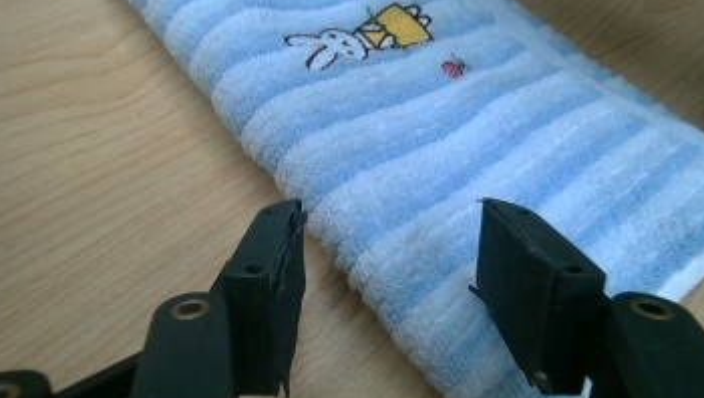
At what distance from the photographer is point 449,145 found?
0.141 meters

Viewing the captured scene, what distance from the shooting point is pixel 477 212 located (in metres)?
0.130

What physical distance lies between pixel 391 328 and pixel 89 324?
81 millimetres

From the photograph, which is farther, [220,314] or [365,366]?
[365,366]

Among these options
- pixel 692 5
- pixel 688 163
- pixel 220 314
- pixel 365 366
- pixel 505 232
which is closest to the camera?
pixel 220 314

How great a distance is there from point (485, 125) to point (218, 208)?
92 mm

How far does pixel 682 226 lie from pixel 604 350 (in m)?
0.090

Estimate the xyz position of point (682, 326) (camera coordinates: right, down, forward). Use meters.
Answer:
(0.047, 0.018, 0.061)

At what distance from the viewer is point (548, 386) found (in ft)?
0.246

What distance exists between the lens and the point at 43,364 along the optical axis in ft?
0.358

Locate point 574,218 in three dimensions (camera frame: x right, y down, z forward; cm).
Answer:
(6.8, 0.6, 13.4)

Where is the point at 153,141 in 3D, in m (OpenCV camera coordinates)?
(-0.068, -0.020, 0.149)

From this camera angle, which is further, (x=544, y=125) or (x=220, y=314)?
(x=544, y=125)

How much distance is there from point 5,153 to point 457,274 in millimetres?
148

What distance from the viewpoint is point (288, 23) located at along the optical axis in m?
0.158

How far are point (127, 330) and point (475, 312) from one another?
0.305 ft

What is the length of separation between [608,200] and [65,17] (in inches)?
8.43

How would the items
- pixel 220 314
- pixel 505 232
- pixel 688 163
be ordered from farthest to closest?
pixel 688 163 > pixel 505 232 > pixel 220 314

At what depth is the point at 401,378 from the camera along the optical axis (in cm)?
11.7

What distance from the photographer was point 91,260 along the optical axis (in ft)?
0.410

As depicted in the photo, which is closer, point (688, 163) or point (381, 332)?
point (381, 332)

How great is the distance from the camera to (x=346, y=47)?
0.157m

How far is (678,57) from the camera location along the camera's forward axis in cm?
20.7
